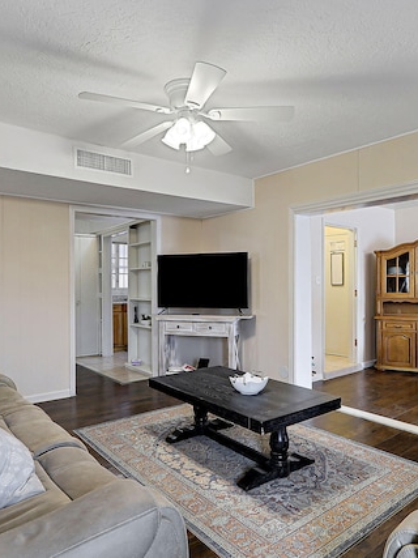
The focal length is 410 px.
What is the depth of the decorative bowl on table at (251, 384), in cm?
269.9
